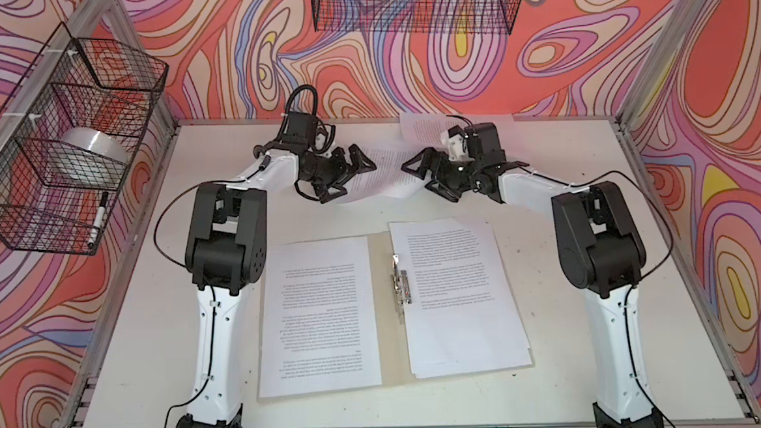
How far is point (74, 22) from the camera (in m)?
0.867
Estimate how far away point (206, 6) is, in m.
1.024
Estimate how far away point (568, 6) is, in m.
1.045
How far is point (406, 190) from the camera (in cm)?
106.6
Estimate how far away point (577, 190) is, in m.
0.668
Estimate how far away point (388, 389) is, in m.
0.827
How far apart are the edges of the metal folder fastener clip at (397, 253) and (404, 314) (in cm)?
11.4
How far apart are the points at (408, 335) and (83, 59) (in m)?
0.769
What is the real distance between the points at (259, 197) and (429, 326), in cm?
44.2
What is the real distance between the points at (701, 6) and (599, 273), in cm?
72.8
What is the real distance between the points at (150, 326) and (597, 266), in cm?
78.1
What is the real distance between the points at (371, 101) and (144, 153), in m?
0.573
